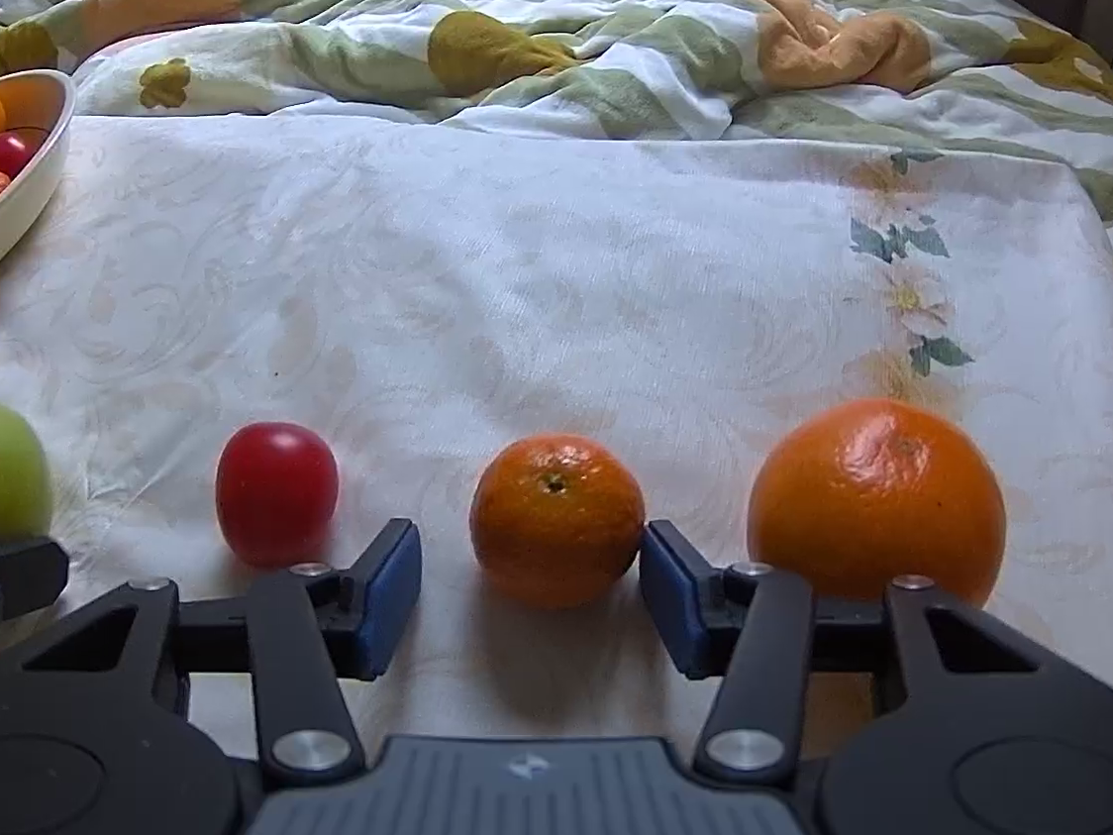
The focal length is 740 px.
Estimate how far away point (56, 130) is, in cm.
25.2
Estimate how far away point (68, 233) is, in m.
0.257
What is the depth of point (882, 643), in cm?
8.1
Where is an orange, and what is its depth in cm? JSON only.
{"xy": [875, 501], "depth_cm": 12.3}
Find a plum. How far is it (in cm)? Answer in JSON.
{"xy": [277, 493], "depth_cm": 15.4}
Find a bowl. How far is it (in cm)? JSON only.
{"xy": [20, 188], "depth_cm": 23.0}
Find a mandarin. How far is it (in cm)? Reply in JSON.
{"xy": [555, 519], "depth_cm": 13.8}
